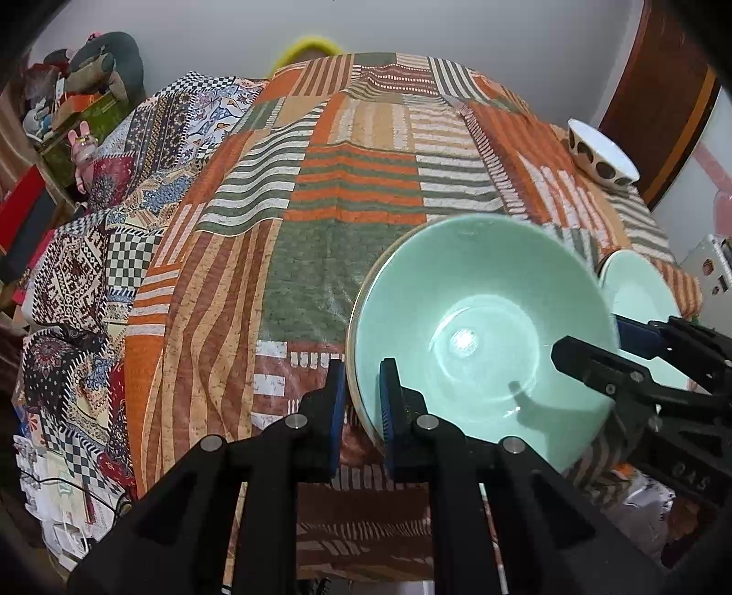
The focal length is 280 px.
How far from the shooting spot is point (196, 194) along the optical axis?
1.070ft

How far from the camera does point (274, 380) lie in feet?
0.512

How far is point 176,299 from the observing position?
17.9 centimetres

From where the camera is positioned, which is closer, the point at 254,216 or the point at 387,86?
the point at 254,216

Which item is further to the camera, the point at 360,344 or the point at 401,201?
the point at 401,201

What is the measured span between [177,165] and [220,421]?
62.4 centimetres

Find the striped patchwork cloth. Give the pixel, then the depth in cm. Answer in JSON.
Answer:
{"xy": [357, 183], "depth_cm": 23.8}

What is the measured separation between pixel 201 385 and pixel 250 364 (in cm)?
3.7

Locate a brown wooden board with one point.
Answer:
(664, 105)

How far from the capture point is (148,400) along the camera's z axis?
153 mm

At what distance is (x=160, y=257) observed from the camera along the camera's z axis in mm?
267

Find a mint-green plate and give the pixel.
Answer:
[636,289]

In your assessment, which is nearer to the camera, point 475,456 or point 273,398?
point 475,456

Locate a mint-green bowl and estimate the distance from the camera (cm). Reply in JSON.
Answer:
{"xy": [481, 321], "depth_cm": 15.7}

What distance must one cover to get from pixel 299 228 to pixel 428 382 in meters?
0.145

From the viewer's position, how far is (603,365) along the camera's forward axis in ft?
0.277

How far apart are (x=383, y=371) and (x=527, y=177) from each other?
245 millimetres

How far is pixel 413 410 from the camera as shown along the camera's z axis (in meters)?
0.085

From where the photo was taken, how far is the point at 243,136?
1.283ft

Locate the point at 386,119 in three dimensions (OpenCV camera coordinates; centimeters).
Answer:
(2.4, -22.2, 30.5)

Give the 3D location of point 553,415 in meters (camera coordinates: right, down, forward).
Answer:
(0.104, 0.067, 0.121)
